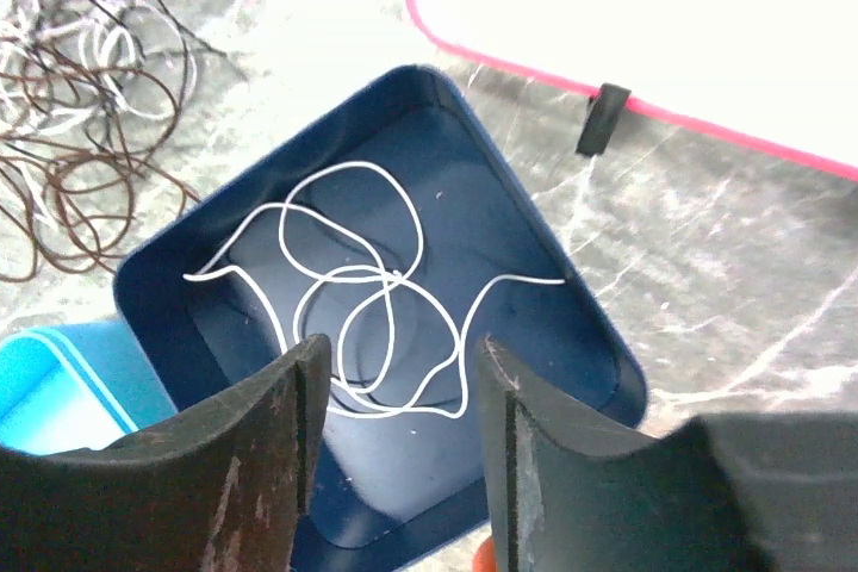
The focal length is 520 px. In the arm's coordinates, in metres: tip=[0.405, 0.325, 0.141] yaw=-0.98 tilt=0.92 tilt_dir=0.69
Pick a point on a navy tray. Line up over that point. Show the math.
Navy tray: at (399, 491)
Going straight down, the gripper lands at: (442, 330)
Offset right in the picture ~ -0.023 m
Offset up in the picture ~ -0.087 m
Picture right, in the arm's axes = (cos(yaw), sin(yaw)) = (cos(-0.98), sin(-0.98)) = (0.557, -0.830)
Picture up, in the arm's axes = (-sin(yaw), cos(yaw)) = (0.830, 0.557)
Move = offset right * picture right + offset up * picture up = -0.023 * (0.557, -0.830) + (-0.087) * (0.830, 0.557) = (-0.085, -0.029) m
Target = tip + move = (0.405, 0.325) + (-0.085, -0.029) = (0.320, 0.296) m
Distance to move = sqrt((-0.085)**2 + (-0.029)**2) = 0.090 m
Lined up to begin with (within 0.02 m)? 0.090 >= 0.02, so no
